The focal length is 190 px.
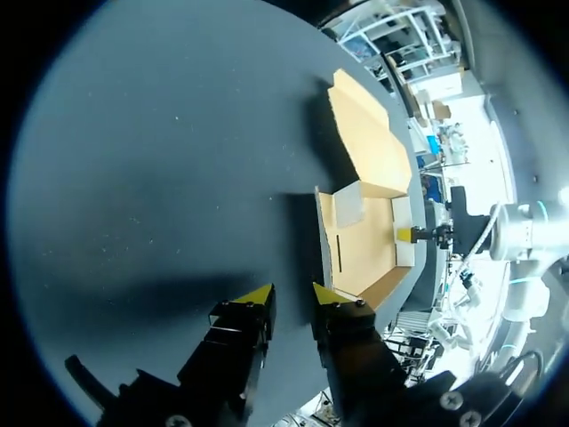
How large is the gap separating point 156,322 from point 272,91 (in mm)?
237

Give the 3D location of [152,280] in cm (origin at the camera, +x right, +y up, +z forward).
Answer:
(-9.1, -3.9, 9.2)

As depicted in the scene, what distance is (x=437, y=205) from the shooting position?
1.06 m

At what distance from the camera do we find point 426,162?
3.19m

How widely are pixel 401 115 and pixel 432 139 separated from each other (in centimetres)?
126.0

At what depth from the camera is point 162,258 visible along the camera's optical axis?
0.10m

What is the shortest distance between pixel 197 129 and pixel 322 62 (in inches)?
11.04

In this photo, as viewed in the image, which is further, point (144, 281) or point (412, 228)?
point (412, 228)

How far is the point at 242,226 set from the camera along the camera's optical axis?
140 mm

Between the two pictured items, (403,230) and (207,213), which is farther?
(403,230)

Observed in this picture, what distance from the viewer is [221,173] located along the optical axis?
0.13m

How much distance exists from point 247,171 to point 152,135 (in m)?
0.08

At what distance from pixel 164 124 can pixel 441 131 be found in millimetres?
4966

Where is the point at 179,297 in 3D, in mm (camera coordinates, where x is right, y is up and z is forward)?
(-77, -53, 102)

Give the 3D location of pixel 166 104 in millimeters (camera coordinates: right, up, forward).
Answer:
(-99, 91, 100)

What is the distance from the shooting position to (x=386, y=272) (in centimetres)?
30.3

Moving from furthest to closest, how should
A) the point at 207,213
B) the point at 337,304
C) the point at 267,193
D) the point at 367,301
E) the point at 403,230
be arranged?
1. the point at 403,230
2. the point at 367,301
3. the point at 267,193
4. the point at 207,213
5. the point at 337,304

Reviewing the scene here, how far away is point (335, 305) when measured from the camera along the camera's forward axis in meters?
0.08

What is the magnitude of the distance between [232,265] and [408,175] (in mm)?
369

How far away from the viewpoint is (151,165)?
0.317 feet

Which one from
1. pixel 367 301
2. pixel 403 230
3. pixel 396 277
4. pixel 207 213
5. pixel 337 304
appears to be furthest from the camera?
pixel 403 230

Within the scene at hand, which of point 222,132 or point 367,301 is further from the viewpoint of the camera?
point 367,301

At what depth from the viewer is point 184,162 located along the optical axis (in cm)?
11.3
